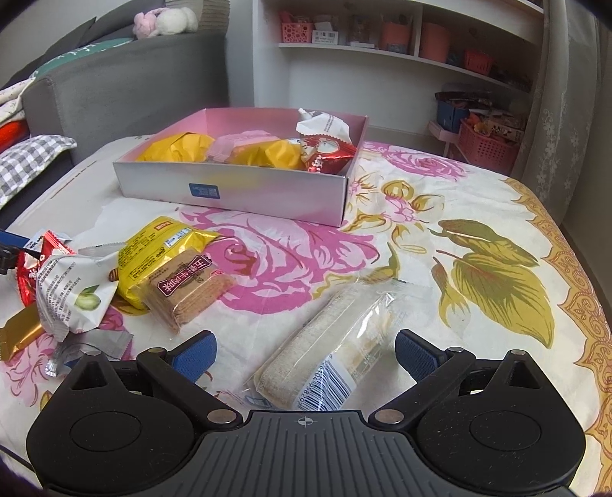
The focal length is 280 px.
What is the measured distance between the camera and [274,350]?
153 millimetres

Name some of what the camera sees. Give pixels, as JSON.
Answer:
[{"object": "clear-wrapped wafer bar", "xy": [329, 352]}]

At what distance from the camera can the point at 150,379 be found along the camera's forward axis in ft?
0.24

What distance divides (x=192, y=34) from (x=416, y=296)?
1.01 meters

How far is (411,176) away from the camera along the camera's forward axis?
0.31 m

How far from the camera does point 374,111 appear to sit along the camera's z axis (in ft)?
3.56

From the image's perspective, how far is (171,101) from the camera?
694 mm

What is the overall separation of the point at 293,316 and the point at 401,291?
7.5 centimetres

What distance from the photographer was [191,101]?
2.616 feet

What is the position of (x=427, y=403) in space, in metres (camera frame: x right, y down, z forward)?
(0.030, 0.034, 0.060)

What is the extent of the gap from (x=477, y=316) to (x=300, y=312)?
123 millimetres

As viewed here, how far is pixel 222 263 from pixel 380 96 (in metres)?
1.15

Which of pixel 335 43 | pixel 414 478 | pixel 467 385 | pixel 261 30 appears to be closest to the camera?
pixel 414 478

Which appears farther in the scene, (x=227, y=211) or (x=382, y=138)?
(x=382, y=138)

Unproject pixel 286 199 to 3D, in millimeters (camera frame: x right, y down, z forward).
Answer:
(-16, -53, 226)

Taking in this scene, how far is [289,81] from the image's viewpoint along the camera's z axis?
1.03 m

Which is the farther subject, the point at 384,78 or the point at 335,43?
the point at 384,78

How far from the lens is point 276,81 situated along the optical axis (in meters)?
0.88
